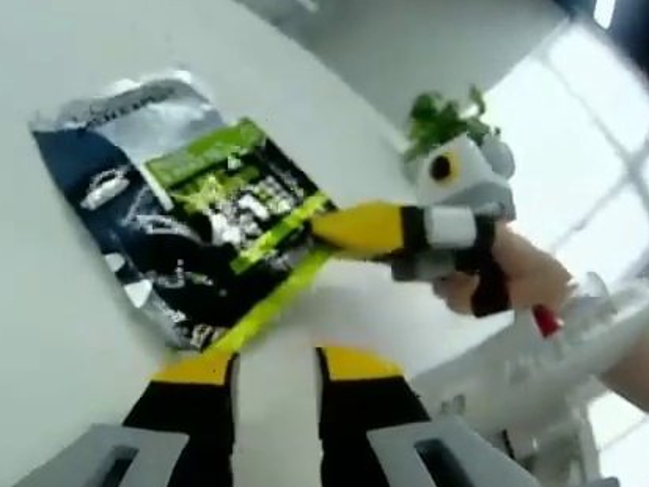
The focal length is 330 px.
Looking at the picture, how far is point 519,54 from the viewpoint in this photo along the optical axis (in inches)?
76.77

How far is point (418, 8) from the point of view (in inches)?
89.88

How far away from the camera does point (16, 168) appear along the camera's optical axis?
0.323 ft

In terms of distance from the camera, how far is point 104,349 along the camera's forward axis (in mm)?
103

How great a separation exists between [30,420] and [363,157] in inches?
24.92

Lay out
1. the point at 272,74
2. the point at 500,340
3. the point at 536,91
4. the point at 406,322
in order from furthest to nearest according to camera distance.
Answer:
the point at 536,91
the point at 272,74
the point at 406,322
the point at 500,340

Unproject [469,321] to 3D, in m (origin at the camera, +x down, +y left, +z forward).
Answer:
(0.149, -0.269, 0.568)

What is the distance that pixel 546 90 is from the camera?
1887mm

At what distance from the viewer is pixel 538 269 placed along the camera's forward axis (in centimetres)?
20.2

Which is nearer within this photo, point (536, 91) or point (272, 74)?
point (272, 74)

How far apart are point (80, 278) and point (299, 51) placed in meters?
1.02

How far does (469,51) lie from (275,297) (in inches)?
108.85

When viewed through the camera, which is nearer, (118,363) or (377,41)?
(118,363)

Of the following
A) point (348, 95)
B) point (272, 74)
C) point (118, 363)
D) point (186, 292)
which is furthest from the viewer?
point (348, 95)

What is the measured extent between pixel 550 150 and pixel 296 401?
2.52 meters

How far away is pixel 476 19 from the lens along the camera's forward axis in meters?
2.07

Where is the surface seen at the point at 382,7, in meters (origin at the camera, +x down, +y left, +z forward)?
(-2.079, -0.612, 2.435)

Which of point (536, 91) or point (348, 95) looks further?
point (536, 91)

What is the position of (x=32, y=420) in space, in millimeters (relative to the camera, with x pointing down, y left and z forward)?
(64, 89, 65)

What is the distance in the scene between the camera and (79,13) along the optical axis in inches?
7.05

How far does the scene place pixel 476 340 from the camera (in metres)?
0.55

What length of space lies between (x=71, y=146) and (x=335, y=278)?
21.3 centimetres

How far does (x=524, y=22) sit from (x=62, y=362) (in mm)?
3030
